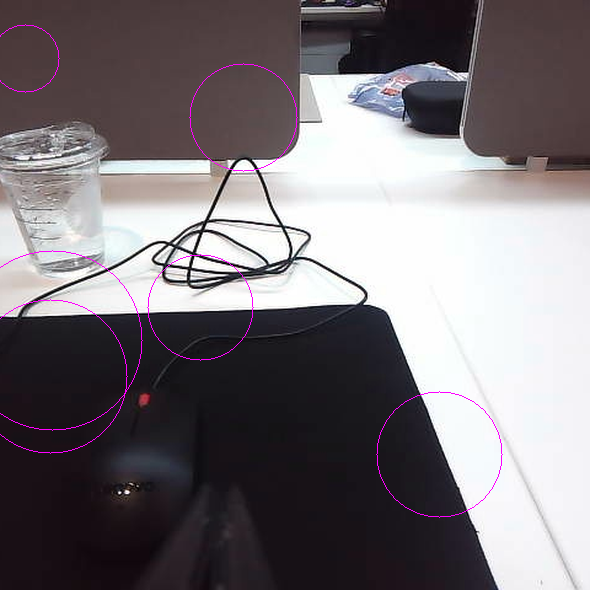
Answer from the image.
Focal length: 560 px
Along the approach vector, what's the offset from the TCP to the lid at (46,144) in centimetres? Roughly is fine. 38 centimeters
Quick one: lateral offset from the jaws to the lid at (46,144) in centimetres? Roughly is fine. left: 18 centimeters
